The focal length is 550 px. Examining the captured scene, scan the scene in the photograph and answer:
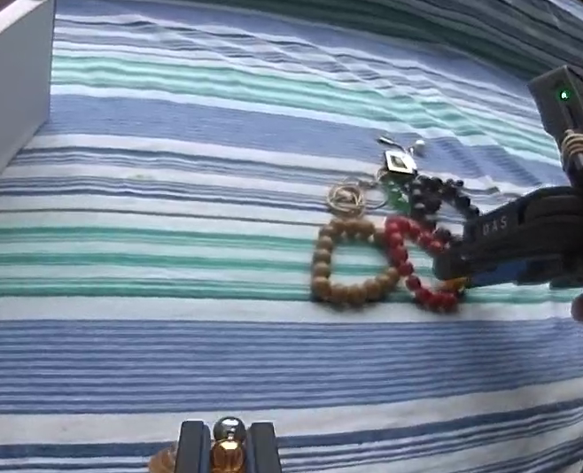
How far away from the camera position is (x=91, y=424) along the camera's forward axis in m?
0.220

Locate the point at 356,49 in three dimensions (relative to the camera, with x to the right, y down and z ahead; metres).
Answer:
(0.076, -0.209, 0.586)

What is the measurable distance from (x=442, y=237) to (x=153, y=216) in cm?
20.4

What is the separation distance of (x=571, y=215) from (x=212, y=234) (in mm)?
201

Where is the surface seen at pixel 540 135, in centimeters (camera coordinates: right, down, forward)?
(30.3, -12.8, 61.1)

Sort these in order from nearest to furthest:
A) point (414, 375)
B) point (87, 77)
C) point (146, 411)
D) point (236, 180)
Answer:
point (146, 411) < point (414, 375) < point (236, 180) < point (87, 77)

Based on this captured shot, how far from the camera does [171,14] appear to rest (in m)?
0.517

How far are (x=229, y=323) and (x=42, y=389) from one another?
103mm

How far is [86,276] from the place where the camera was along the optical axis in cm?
27.4

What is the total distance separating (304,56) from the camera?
531mm

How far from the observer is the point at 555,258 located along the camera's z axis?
0.250 meters

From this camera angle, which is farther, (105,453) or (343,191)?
(343,191)

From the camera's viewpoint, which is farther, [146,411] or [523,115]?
[523,115]

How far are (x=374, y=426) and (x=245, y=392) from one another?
7.0cm

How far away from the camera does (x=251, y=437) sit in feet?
0.377

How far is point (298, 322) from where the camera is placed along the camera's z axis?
11.80 inches

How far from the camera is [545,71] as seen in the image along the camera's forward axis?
0.747m

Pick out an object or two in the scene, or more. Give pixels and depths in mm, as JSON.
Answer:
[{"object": "striped bed", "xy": [192, 263], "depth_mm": 303}]
